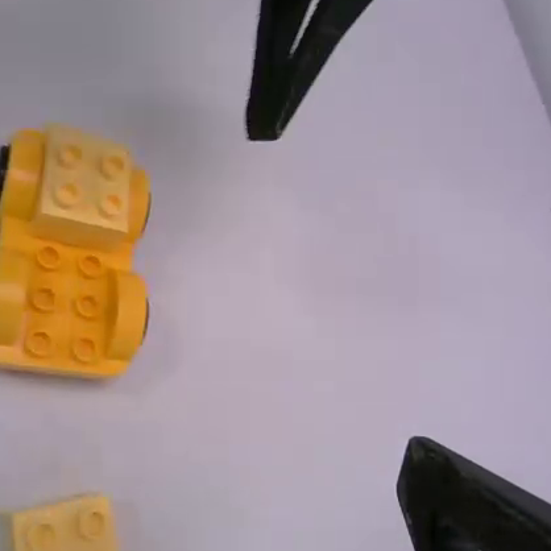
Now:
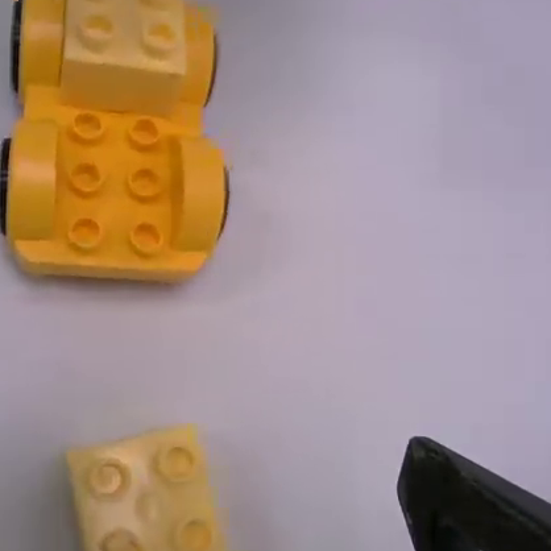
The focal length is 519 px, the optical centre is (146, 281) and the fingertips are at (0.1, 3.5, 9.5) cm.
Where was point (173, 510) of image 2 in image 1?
out of view
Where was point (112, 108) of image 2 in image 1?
[68, 243]
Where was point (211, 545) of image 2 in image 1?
out of view
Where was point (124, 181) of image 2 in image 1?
[72, 303]
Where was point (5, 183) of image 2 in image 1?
out of view
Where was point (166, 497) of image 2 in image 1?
[83, 550]
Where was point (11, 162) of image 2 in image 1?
out of view
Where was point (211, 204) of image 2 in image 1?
[135, 327]
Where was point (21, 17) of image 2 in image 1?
[7, 165]
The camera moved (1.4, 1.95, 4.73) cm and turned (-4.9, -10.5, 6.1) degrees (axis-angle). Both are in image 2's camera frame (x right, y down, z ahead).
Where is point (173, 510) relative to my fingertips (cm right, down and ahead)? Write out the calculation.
Match in image 1: out of view, so can't triangulate
Depth by eye ≈ 11.9 cm
Right of the camera = (x - centre x) × depth / focal length = (173 - 146) × 11.9 / 519 = 0.6 cm
Down from the camera = (y - centre y) × depth / focal length = (510 - 281) × 11.9 / 519 = 5.3 cm
From the fingertips = (right, down, depth) - fingertips = (0.6, 5.3, 11.9) - (0.1, 3.5, 9.5) = (0.5, 1.8, 2.4) cm
Would the fingertips close on that exact spot? no
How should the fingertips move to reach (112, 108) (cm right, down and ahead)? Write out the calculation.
Match in image 1: (68, 243)
Lens distortion: small
Corrected for the turn = (68, 243) rotated by (4.9, 10.5, -6.1) degrees = (157, 202)
Shift in y = 202 - 108 = 94 px
Pixels from centre = 202 - 281 = -79 px
Depth = (focal length × move down - pixels from centre × move ahead) / shift = (519 × 1.95 - (-79) × 4.73) / 94 = (1012.05 - (-373.67)) / 94 = 1385.72 / 94 = 14.7 cm
Right of the camera = (x - centre x) × depth / focal length = (112 - 146) × 14.7 / 519 = -1.0 cm
Down from the camera = (y - centre y) × depth / focal length = (108 - 281) × 14.7 / 519 = -4.9 cm
From the fingertips = (right, down, depth) - fingertips = (-1.0, -4.9, 14.7) - (0.1, 3.5, 9.5) = (-1.1, -8.4, 5.2) cm
Would the fingertips close on that exact spot? no
